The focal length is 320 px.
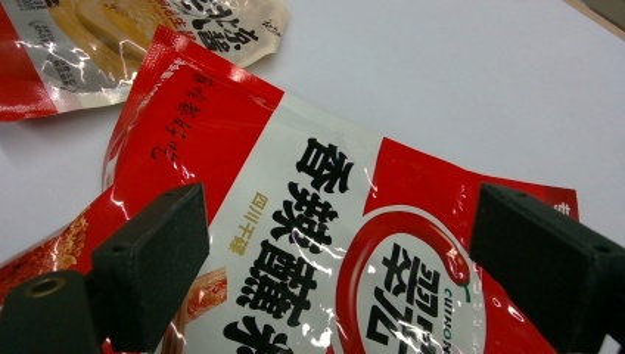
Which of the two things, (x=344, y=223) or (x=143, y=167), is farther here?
(x=344, y=223)

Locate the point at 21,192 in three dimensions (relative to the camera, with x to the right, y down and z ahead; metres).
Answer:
(-0.111, 0.006, 0.122)

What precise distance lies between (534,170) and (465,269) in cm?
9.1

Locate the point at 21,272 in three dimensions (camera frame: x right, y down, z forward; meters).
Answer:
(-0.082, 0.027, 0.090)

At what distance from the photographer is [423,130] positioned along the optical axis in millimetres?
186

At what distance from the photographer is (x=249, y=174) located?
0.130m

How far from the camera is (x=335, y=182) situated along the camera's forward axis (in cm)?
14.8

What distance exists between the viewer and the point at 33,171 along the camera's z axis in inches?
4.98

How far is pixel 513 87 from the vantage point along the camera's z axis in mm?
226

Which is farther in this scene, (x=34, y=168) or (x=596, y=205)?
(x=596, y=205)

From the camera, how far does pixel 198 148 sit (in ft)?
0.405

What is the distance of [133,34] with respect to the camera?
0.150m

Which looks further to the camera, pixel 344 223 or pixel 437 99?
pixel 437 99

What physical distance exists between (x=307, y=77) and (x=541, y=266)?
5.91 inches

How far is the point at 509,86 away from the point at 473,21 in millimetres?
73

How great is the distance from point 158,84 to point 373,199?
0.357 ft

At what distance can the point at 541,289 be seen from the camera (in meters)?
0.070
